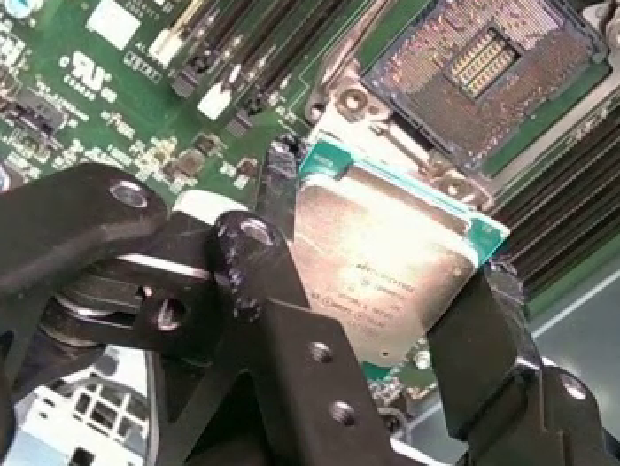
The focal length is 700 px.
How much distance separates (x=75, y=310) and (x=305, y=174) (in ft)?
0.190

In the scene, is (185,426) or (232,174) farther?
(232,174)

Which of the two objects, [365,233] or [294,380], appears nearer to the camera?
[294,380]

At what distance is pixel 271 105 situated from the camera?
0.236 meters

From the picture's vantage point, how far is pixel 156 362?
11.9 centimetres

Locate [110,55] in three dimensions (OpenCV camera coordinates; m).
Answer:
(-0.064, -0.057, 0.231)

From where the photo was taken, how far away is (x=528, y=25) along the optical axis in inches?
8.48

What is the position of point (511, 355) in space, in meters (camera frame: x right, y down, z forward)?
(0.036, 0.022, 0.124)

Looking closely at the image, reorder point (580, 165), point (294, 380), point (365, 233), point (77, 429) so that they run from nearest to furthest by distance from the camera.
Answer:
1. point (294, 380)
2. point (365, 233)
3. point (77, 429)
4. point (580, 165)

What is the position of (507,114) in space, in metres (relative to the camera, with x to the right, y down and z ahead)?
(0.065, -0.039, 0.230)

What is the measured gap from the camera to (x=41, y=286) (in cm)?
8.9

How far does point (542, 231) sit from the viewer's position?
0.249 metres

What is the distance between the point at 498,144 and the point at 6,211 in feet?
0.584

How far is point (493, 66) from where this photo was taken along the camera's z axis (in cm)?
22.3

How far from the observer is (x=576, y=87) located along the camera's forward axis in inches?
8.93

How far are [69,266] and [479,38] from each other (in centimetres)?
16.3

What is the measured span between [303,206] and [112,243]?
0.052 metres

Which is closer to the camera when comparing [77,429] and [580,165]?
[77,429]

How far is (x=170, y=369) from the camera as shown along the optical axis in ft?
0.383

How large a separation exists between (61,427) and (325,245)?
0.385ft

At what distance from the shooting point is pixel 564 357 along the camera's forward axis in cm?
25.0

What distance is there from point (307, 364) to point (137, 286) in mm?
38

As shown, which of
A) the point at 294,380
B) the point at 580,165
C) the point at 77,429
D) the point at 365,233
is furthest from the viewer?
the point at 580,165
